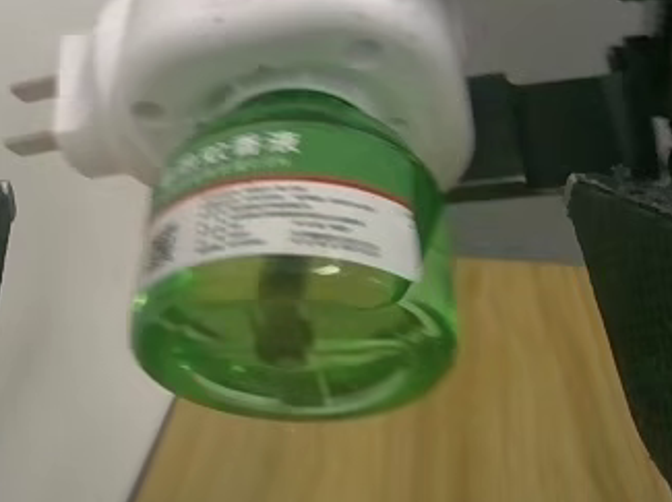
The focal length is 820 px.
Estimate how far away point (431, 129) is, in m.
0.118
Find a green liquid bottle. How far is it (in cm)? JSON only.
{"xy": [282, 259], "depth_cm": 9.6}
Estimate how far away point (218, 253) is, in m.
0.098
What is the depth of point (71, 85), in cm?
14.1
